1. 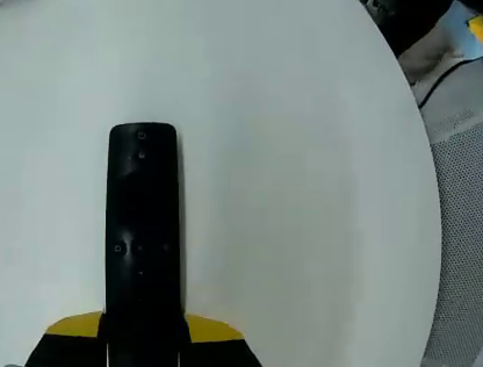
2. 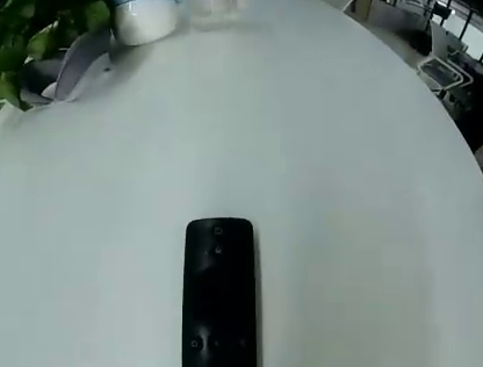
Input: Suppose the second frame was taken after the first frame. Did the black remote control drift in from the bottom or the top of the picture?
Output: the top
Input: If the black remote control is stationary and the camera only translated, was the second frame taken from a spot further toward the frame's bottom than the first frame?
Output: no
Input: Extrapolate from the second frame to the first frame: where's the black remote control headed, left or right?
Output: left
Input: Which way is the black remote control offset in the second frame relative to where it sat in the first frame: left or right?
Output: right
